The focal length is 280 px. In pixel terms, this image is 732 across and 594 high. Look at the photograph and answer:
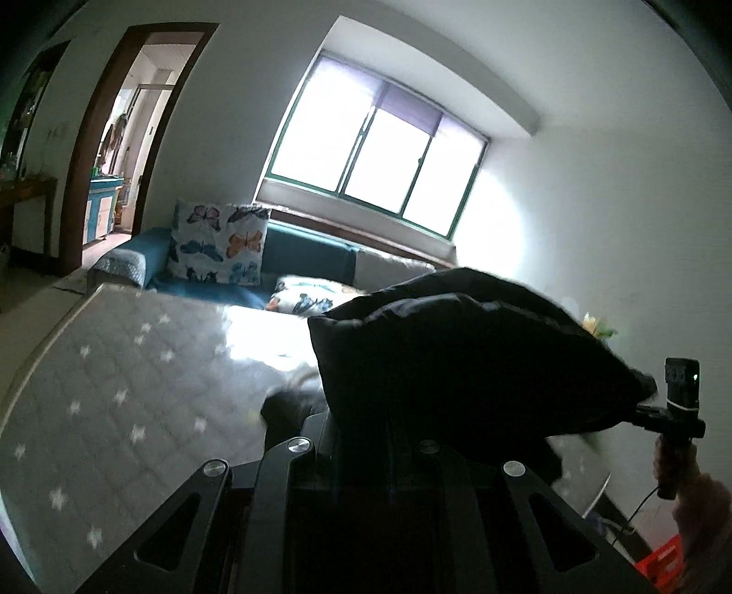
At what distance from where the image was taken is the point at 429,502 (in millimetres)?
63

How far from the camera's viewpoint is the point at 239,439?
33.1 centimetres

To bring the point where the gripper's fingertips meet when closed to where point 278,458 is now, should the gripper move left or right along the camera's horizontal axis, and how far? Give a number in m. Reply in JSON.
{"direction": "left", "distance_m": 0.024}

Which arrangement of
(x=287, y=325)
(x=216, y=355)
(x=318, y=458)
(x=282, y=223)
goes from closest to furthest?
(x=318, y=458) < (x=216, y=355) < (x=287, y=325) < (x=282, y=223)

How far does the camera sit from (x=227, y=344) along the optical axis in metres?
0.513

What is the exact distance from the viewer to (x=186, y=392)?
1.168 feet

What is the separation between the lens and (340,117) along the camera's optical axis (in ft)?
7.894

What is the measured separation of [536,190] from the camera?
220.8 centimetres

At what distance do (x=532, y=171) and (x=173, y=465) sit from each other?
128.23 inches

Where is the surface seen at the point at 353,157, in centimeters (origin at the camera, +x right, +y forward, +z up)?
(-12.5, 262.9, 165.8)

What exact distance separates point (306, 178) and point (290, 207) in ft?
1.254

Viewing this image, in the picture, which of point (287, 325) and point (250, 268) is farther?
point (250, 268)

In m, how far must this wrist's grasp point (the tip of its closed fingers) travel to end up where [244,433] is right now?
0.304

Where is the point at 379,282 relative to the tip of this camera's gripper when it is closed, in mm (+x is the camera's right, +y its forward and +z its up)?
(114, 2107, 291)

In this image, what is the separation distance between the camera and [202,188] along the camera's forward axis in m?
1.658

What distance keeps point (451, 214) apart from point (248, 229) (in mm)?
2523

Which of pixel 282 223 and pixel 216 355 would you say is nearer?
pixel 216 355

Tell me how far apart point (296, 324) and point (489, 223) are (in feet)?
9.168

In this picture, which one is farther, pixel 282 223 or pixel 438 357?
pixel 282 223

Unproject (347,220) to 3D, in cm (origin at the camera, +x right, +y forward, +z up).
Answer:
(-18.8, 278.3, 96.7)

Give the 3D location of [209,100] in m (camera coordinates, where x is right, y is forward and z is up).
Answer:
(-1.134, 1.352, 1.558)

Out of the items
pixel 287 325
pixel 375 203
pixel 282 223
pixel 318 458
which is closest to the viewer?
pixel 318 458

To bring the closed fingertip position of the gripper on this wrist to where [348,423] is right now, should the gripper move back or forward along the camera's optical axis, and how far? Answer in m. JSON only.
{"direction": "back", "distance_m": 0.043}

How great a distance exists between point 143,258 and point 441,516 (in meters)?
1.671

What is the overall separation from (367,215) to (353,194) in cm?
28.9

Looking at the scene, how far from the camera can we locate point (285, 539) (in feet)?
0.140

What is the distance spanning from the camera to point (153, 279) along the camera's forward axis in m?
1.338
